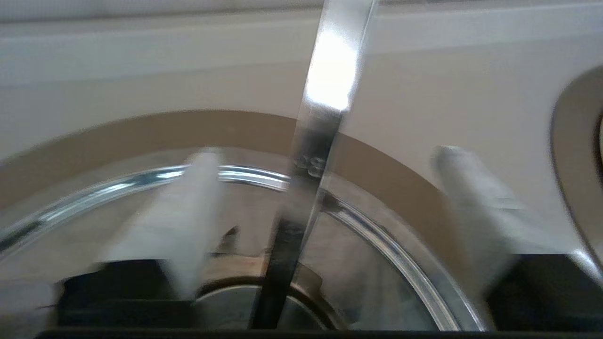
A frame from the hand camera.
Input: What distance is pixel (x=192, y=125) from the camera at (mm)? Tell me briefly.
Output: The depth of pixel (x=192, y=125) is 185 millimetres.
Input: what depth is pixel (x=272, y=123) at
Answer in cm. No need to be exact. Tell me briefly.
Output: Pixel (x=272, y=123) is at a depth of 19 centimetres.
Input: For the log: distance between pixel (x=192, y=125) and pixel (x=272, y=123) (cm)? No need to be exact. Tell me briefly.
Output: Measured in 3D, the distance from pixel (x=192, y=125) to pixel (x=272, y=123) is 5 centimetres.
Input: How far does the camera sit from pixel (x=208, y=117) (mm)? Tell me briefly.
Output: Pixel (x=208, y=117) sits 190 millimetres from the camera.
